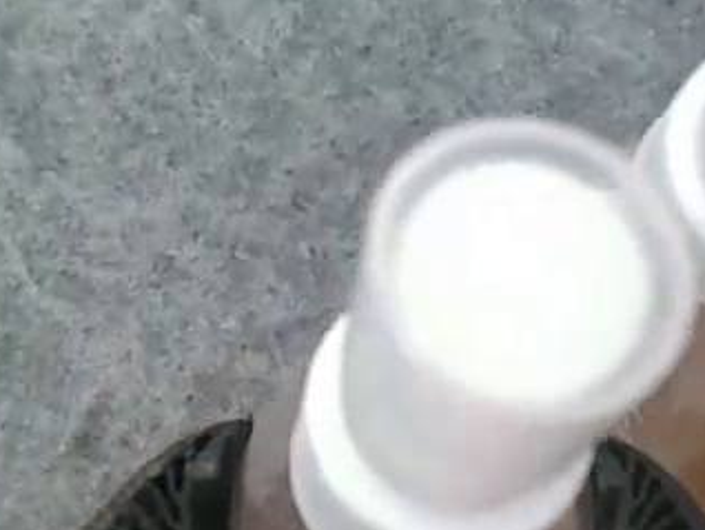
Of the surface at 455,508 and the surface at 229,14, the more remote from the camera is the surface at 229,14.
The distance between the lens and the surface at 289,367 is twenty-one centimetres.
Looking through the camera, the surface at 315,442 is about nine centimetres away.
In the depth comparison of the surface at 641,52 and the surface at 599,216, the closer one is the surface at 599,216.
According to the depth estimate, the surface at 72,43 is twenty-four centimetres from the camera.
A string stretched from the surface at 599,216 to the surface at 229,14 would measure nineteen centimetres.
